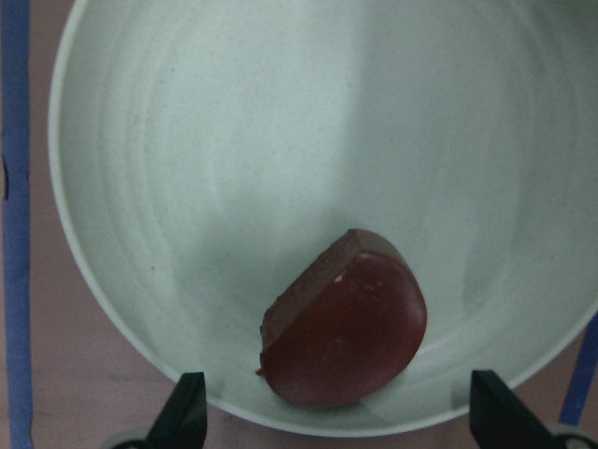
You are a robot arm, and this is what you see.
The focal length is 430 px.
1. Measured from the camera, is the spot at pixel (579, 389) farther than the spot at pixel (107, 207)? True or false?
true
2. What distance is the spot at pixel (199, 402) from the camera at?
13.8 cm
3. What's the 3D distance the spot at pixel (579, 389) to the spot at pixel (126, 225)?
20.4 cm
